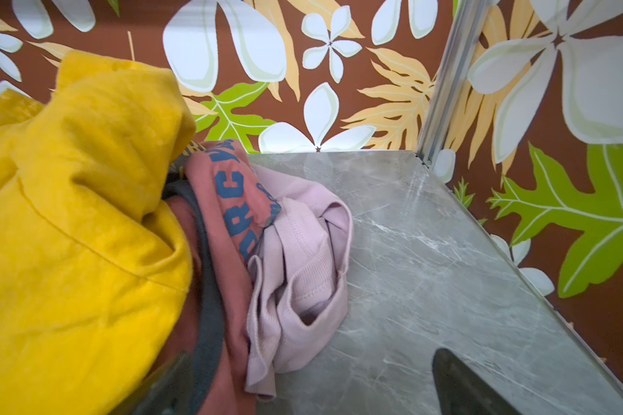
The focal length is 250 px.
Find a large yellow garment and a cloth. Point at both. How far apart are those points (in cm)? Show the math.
Large yellow garment: at (73, 254), depth ≈ 9.1 cm
Cloth: at (312, 280), depth ≈ 17.4 cm
Offset in the image plane ≈ 9.3 cm
Depth offset = 17.4 - 9.1 = 8.3 cm
Distance = √(offset in the image plane² + depth offset²) = √(9.3² + 8.3²) = 12.5 cm
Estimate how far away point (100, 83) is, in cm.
12.6
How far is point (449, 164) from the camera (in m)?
0.479
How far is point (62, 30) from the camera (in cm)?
35.8
